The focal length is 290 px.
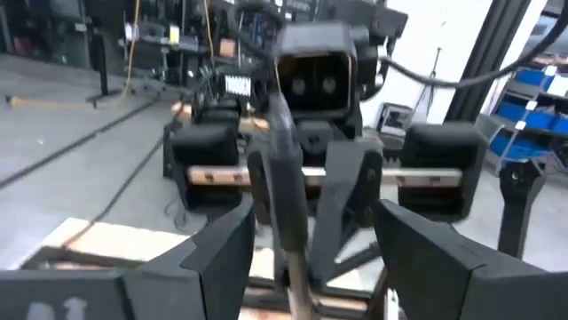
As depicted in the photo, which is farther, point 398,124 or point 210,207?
point 398,124

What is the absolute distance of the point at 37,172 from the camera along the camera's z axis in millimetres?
2271

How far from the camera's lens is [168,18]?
13.270ft

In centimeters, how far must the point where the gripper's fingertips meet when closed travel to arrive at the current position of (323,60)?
9.3

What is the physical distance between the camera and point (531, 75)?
3976mm

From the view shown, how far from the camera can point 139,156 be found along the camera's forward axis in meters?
2.827

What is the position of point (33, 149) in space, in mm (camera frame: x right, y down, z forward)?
(-2268, -118, 2542)

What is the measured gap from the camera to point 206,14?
378.9cm

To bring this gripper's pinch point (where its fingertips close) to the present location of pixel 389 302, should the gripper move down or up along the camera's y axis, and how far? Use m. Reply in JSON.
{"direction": "down", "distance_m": 0.265}

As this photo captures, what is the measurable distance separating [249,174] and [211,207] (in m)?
0.049

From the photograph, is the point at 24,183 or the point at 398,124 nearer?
the point at 24,183

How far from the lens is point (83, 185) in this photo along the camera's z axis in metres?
2.236

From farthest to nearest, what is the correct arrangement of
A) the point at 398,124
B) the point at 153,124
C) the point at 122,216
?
the point at 398,124 → the point at 153,124 → the point at 122,216

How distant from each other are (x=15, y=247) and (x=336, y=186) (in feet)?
7.124

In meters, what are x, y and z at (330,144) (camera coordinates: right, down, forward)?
(0.024, -0.010, 0.158)

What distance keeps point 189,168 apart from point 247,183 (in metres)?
0.039

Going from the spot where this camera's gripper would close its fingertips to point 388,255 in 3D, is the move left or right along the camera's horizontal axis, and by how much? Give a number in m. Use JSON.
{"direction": "right", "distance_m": 0.023}

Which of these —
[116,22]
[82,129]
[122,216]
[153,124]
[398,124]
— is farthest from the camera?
[398,124]

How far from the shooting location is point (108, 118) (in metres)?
3.536

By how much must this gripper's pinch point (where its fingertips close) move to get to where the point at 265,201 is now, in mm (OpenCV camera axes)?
(-23, 4, 63)

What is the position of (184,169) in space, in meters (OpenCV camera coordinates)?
(-0.067, 0.004, 0.187)

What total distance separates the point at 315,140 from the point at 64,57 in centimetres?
592.2

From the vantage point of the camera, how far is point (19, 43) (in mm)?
4518

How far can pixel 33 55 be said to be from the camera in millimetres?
4589

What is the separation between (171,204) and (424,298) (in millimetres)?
2380

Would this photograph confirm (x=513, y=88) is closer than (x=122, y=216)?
No

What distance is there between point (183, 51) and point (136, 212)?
9.686 ft
